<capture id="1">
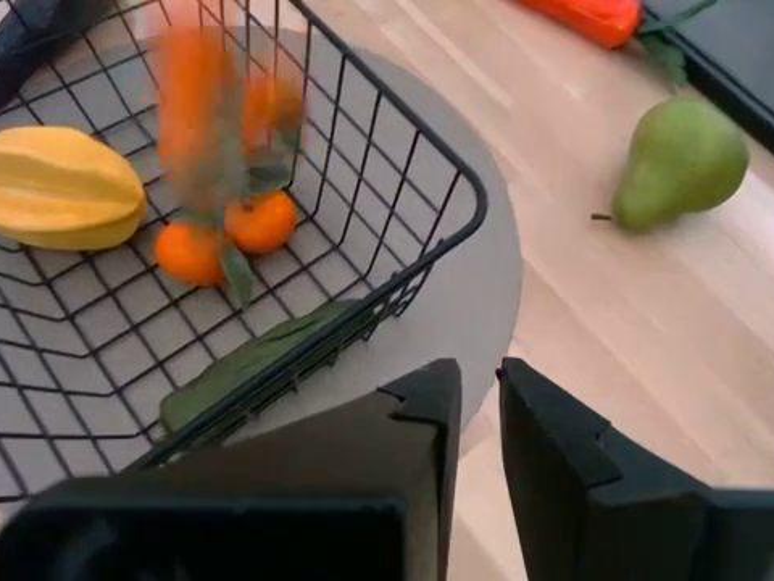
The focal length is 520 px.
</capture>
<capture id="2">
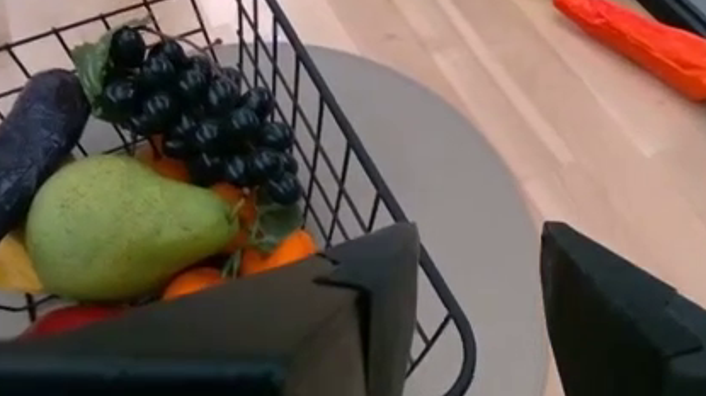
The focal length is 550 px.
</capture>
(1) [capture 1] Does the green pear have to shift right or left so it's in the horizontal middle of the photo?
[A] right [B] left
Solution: [B] left
